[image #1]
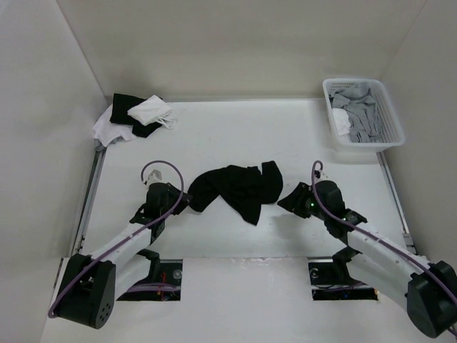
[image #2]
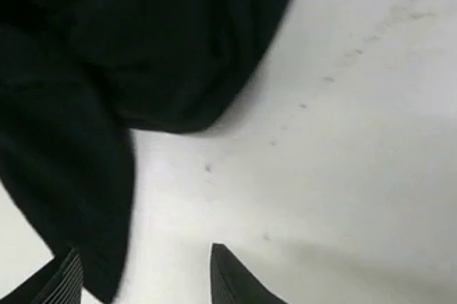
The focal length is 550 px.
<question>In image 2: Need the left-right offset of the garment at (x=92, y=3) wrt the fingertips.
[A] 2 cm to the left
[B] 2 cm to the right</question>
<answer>A</answer>
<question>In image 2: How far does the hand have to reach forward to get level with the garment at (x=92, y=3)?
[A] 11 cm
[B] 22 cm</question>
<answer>A</answer>
